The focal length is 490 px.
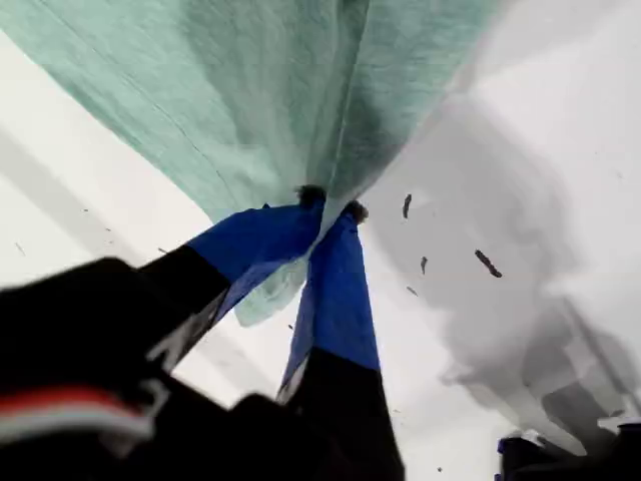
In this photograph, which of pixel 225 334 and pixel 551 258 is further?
pixel 225 334

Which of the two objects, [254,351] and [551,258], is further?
[254,351]

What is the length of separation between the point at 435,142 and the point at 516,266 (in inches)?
2.35

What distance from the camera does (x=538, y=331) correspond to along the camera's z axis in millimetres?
204

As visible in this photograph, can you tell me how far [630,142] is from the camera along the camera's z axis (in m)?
0.14

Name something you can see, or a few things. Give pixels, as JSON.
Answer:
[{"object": "t-shirt", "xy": [249, 90]}]

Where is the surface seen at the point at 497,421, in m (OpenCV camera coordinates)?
(0.091, 0.091, 0.251)

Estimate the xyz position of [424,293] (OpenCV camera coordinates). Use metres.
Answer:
(0.046, 0.022, 0.211)

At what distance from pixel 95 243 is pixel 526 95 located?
22.0 cm

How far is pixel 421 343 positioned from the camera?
0.763 ft

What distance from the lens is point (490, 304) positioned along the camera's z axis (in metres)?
0.20

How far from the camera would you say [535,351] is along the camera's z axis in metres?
0.21

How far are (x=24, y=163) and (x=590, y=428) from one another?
0.30m

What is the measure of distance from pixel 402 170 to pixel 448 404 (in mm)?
140

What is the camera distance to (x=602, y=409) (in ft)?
0.72

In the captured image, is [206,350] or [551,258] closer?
[551,258]

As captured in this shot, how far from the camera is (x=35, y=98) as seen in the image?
210mm

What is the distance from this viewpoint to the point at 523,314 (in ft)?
0.66
